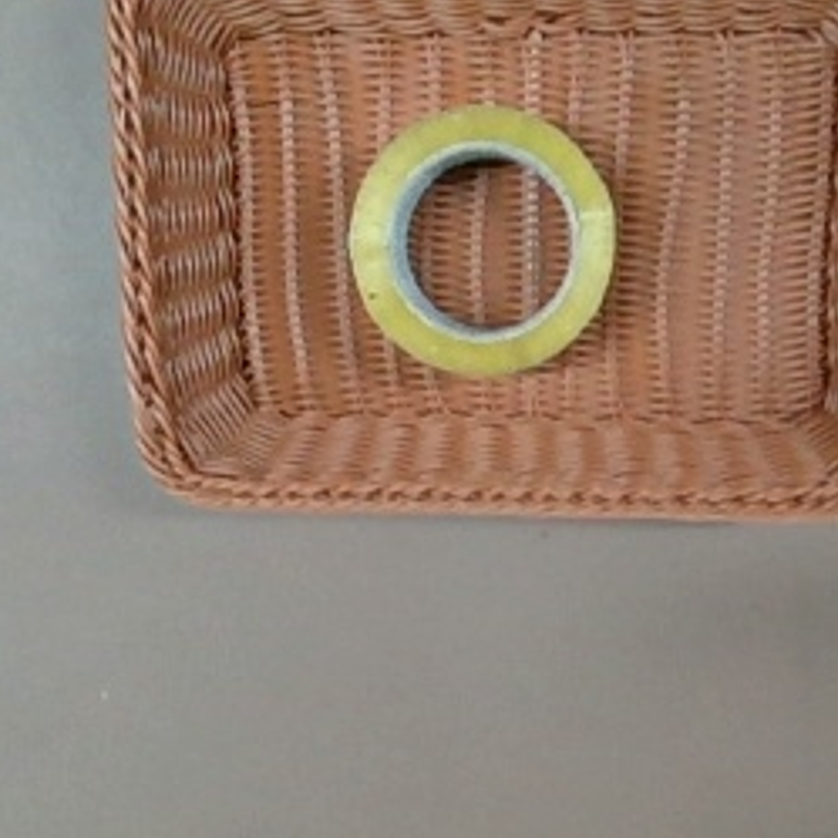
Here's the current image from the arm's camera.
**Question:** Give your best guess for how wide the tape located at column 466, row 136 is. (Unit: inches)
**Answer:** 4.4 in.

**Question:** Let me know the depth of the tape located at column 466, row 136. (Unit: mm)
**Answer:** 550 mm.

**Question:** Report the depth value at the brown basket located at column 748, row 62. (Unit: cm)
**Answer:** 58.1 cm.

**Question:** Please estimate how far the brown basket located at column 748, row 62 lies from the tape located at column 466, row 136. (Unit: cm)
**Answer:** 13.5 cm.

